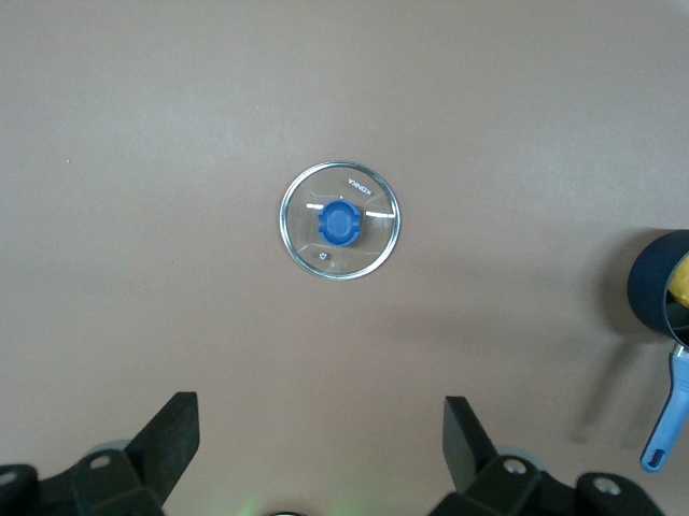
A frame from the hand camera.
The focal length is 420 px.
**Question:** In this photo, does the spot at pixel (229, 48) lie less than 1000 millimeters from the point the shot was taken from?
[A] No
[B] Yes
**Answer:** [B]

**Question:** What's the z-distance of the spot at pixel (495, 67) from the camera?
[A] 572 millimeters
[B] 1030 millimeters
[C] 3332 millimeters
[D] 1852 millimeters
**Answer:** [A]

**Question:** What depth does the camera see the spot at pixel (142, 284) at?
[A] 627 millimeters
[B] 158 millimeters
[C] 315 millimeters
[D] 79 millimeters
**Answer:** [A]

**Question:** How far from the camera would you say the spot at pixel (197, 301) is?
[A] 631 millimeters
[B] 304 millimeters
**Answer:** [A]

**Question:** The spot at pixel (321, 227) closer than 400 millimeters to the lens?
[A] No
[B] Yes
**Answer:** [A]

